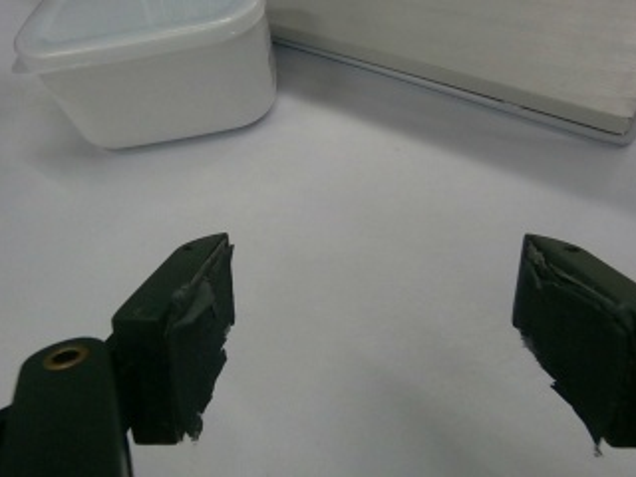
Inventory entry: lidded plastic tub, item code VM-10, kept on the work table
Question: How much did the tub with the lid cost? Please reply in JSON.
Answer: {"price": null, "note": "The photo doesn't show what the tub cost, so I can't tell."}

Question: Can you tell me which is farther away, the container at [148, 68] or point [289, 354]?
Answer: The container at [148, 68] is the farther one.

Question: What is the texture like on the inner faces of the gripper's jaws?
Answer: They look rough and worn, with ragged, torn edges.

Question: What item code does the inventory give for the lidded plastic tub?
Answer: The inventory gives its item code as VM-10.

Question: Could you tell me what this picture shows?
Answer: It shows two dark gripper jaws held open over a pale, mostly bare surface, with a lidded white tub and the edge of a light-coloured boxy object at the back.

